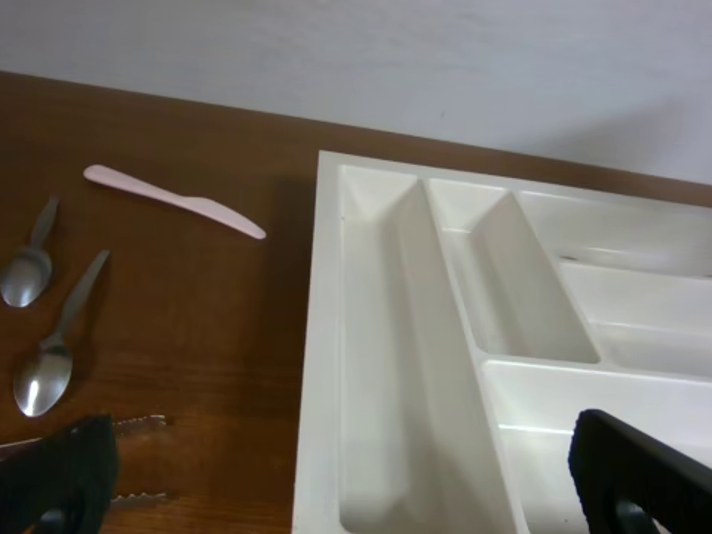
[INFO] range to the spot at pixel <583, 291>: 370 mm
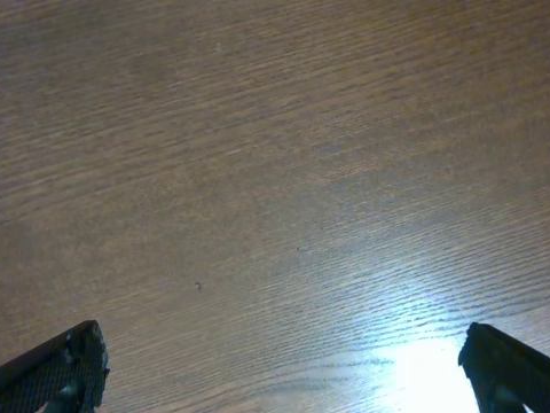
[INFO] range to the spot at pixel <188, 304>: 238 mm
